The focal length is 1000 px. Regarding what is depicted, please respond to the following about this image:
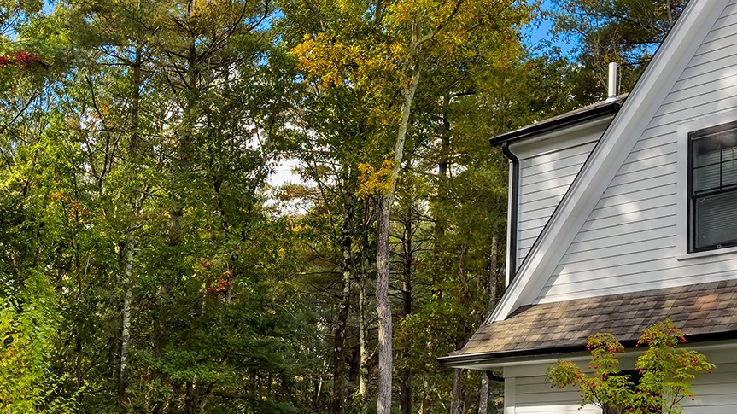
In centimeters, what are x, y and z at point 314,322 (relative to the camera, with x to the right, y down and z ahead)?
(-172, 361, 3119)

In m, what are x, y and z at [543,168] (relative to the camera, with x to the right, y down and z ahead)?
(2.42, -0.53, 14.29)

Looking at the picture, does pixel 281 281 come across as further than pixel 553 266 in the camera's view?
Yes

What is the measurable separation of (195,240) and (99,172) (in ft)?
13.2

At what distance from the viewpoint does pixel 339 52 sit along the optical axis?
64.8 feet

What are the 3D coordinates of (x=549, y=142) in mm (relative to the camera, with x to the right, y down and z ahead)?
(2489, -884, 14223)

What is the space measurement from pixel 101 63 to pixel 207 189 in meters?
4.17

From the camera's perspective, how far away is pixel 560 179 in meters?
14.0

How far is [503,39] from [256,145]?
32.4 ft

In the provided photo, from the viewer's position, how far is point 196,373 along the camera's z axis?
24.4m

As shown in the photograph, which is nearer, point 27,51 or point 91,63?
point 27,51

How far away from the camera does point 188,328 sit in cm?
2607

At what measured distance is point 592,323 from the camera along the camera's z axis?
1170 centimetres

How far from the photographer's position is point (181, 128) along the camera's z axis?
2582 centimetres

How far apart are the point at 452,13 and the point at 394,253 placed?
10.8 m

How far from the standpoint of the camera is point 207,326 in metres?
26.1

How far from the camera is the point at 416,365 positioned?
25890 millimetres

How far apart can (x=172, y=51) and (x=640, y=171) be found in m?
16.5

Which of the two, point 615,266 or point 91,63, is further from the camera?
point 91,63

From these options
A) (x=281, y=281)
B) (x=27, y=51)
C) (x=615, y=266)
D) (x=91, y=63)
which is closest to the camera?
(x=615, y=266)

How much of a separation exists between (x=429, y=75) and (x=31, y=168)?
11.6m

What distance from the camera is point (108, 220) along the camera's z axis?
25131 mm

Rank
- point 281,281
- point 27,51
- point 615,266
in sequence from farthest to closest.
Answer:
point 281,281
point 27,51
point 615,266
